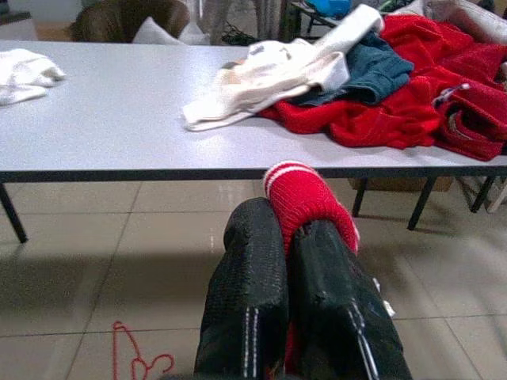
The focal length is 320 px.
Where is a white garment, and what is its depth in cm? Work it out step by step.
Location: (275, 67)
Edges: (184, 107), (354, 45)
Size in the image = √((354 - 184)² + (107 - 45)²) = 181 px
Real size ≈ 26.8 cm
Depth = focal length · real size / size in the image = 320 · 26.8 / 181 = 47.4 cm
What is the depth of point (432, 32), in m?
0.496
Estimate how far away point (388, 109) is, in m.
0.398
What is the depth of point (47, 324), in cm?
90.0
